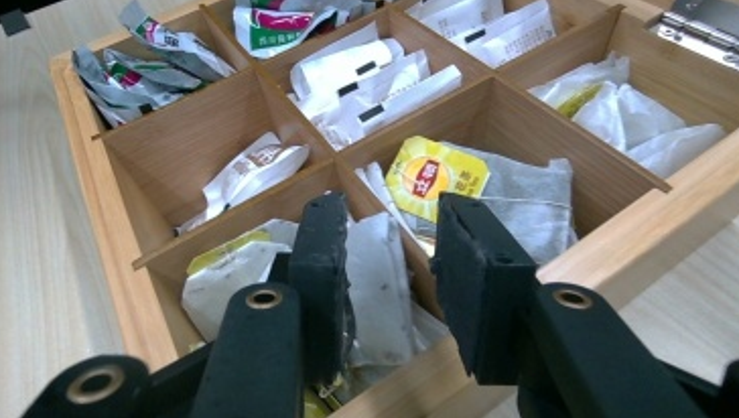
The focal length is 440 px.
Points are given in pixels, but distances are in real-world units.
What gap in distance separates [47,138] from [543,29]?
1.028 ft

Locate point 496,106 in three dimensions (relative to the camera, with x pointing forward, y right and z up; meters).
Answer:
(0.170, 0.049, 0.039)

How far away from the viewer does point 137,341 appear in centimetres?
11.6

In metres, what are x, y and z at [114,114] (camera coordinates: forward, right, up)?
(0.182, -0.108, 0.040)

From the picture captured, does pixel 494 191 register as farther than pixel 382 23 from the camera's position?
No

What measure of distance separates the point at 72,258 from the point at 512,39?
24.7 centimetres

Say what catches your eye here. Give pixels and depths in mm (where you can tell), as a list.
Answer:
- yellow tag (435, 181)
- tea bag (370, 283): 117 mm

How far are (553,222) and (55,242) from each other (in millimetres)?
249

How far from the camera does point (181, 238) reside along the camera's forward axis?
0.133m

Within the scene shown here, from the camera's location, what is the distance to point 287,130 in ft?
0.611

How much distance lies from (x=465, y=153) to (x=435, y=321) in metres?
0.068

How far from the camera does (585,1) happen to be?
0.193 m

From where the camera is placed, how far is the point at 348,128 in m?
0.160

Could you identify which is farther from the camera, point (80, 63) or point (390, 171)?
point (80, 63)

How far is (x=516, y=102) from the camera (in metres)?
0.160

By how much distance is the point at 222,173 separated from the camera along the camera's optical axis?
0.204 metres

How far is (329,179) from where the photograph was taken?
0.485 ft

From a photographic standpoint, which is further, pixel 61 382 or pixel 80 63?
pixel 80 63
